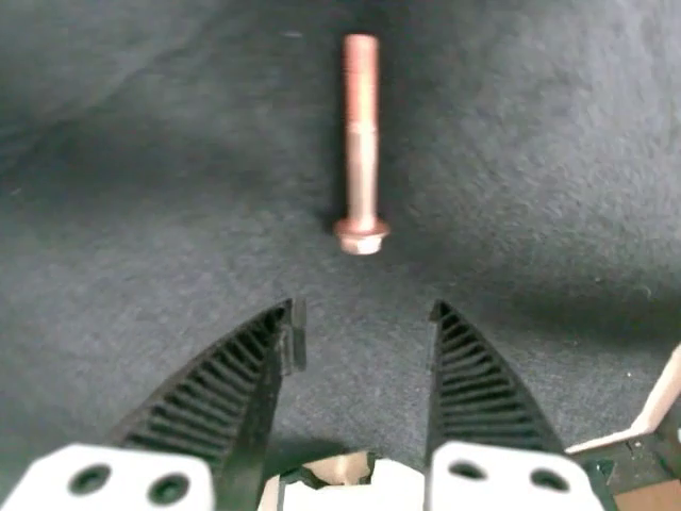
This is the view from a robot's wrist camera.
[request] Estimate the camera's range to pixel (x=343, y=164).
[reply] 171 millimeters.
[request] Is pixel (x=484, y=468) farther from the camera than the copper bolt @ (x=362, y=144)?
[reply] No.
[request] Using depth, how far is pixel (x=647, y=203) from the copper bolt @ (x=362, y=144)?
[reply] 108 millimeters.
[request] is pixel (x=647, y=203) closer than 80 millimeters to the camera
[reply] No.
